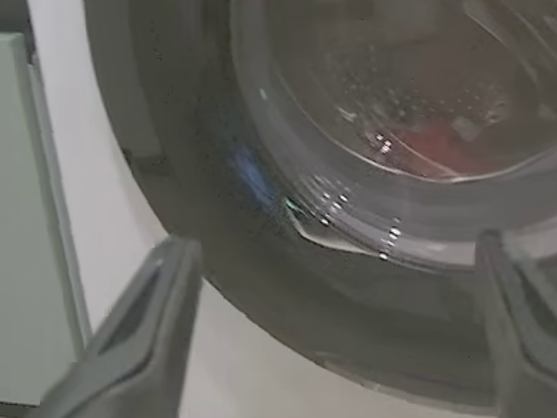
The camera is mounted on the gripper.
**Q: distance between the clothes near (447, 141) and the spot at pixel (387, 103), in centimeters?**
The real-world distance between the clothes near (447, 141) and the spot at pixel (387, 103) is approximately 5.3 centimeters.

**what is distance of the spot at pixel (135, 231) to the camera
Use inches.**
Relative to the camera, the spot at pixel (135, 231) sits at a depth of 23.4 inches.

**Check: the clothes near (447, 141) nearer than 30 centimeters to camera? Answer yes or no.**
No

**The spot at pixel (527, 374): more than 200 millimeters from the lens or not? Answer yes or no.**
No

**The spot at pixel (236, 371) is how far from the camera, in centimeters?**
The camera is separated from the spot at pixel (236, 371) by 65.5 centimeters.

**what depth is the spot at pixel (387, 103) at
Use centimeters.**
The spot at pixel (387, 103) is at a depth of 51.4 centimeters.

